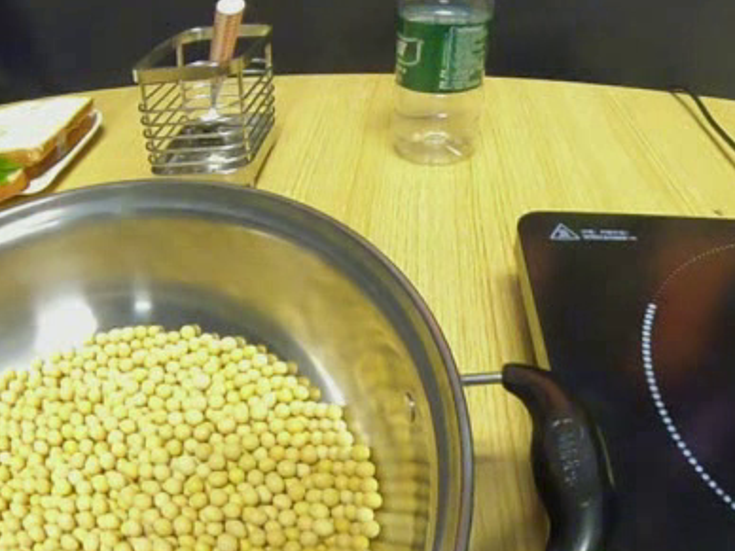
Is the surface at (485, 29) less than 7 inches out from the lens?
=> No
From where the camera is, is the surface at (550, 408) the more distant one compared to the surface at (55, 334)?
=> No
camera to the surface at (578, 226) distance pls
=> 10.7 inches
